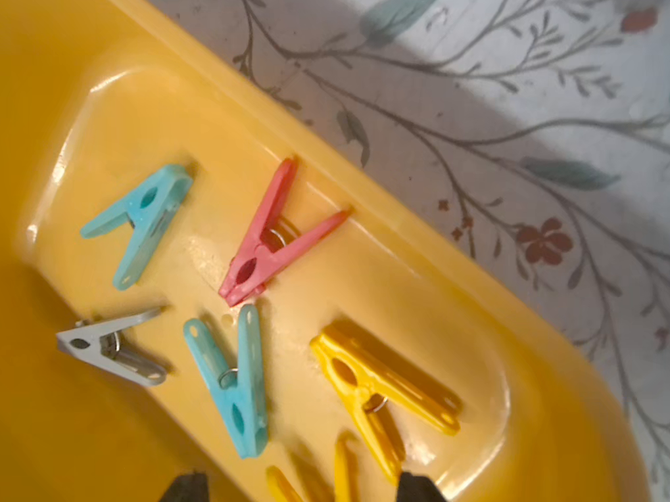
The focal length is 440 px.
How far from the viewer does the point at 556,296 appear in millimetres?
154

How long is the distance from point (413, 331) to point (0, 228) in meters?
0.189

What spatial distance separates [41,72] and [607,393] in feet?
0.681

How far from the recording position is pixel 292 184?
17.0 centimetres

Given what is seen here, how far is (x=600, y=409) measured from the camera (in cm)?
9.3

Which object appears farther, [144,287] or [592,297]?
[144,287]

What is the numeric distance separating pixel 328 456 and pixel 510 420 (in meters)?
0.070

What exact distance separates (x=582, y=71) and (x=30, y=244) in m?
0.238

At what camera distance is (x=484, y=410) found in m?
0.161

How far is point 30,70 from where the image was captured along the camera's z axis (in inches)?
6.41

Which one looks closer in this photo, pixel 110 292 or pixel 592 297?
pixel 592 297

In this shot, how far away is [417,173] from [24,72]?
154 millimetres

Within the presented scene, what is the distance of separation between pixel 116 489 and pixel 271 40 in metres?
0.178

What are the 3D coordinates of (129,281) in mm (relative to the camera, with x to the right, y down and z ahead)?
(-91, 12, 188)

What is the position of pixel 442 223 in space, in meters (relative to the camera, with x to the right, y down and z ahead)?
(0.037, -0.009, 0.161)

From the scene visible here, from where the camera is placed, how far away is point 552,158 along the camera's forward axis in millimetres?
150

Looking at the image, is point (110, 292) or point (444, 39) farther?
point (110, 292)

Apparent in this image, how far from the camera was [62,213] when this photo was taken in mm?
200

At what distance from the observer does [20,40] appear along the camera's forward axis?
0.498 feet

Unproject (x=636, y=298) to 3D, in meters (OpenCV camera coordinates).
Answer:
(0.094, 0.014, 0.148)

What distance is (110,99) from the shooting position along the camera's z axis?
18.7 cm
